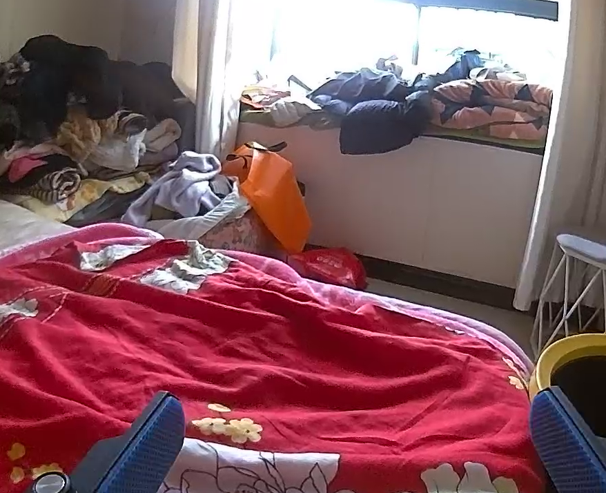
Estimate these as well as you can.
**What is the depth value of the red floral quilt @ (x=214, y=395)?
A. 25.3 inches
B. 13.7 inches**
B

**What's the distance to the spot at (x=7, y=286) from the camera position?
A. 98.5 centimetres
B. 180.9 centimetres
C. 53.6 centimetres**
C

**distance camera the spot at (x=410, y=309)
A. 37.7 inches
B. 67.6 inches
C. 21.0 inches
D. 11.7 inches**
C

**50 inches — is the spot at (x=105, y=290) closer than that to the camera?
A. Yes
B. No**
A

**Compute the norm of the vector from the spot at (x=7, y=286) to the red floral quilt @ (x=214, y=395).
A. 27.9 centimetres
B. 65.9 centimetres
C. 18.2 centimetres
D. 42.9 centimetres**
D

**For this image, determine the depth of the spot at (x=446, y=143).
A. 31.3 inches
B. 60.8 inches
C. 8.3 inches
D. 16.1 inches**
B

